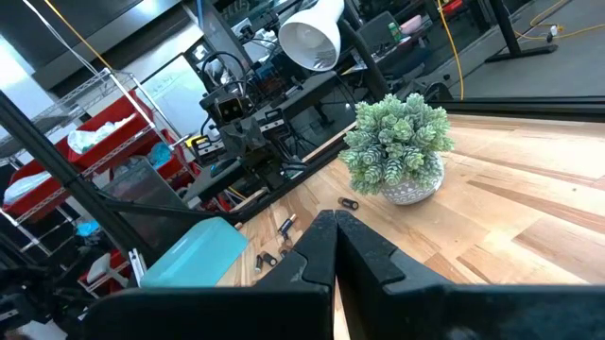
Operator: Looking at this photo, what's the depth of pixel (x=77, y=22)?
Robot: Looks like 277.2 cm.
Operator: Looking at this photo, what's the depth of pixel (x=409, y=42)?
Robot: Looks like 272.6 cm.
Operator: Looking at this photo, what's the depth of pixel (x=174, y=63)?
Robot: Looks like 314.1 cm.
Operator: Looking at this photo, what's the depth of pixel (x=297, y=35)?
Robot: Looks like 61.5 cm.
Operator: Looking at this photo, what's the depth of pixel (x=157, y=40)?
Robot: Looks like 307.5 cm.
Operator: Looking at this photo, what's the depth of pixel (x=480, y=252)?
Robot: Looks like 29.4 cm.
